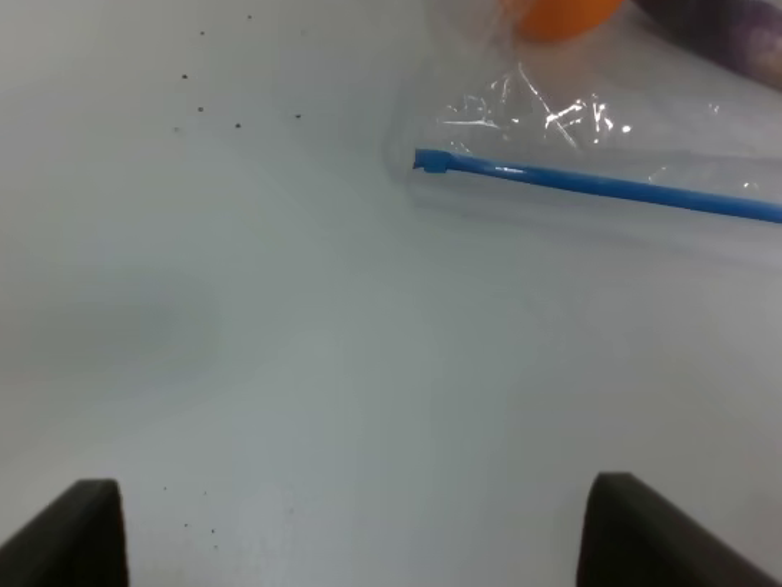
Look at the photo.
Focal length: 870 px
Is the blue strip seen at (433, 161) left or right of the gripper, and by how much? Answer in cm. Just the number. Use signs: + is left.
-5.4
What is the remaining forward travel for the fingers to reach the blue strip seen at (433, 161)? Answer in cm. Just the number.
37.1
